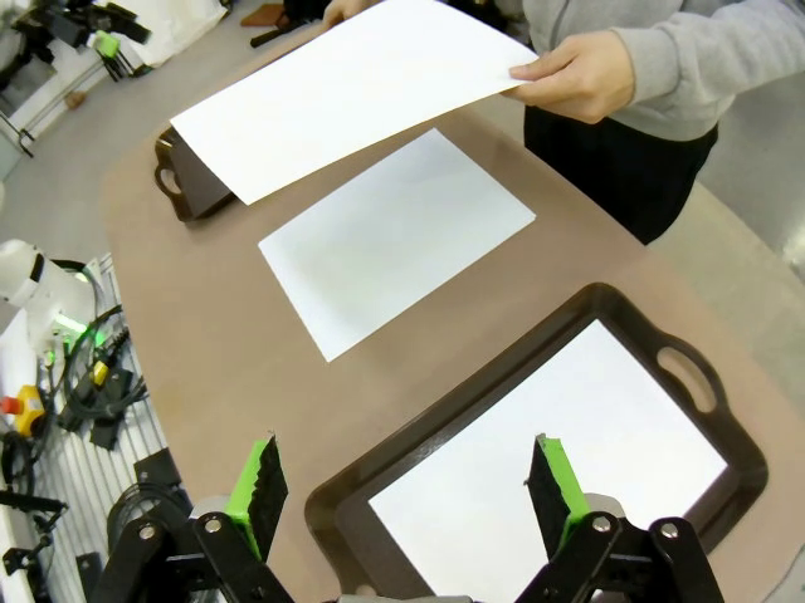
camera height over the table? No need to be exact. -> Around 447 millimeters
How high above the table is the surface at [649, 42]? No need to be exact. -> Around 223 millimeters
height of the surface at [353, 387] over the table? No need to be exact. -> Around 0 millimeters
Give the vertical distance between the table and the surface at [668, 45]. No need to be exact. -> Around 219 millimeters
